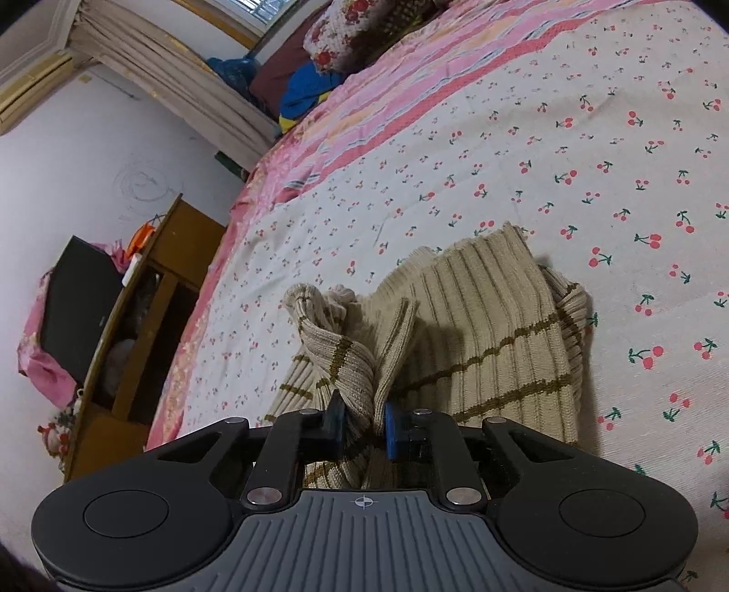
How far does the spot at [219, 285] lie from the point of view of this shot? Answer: 65.4 centimetres
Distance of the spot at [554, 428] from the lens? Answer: 10.6 centimetres
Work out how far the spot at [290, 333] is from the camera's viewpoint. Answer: 37.4 centimetres
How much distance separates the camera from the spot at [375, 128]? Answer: 50.7 centimetres
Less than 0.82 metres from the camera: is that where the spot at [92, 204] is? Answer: no
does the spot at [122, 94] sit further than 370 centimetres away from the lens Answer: no
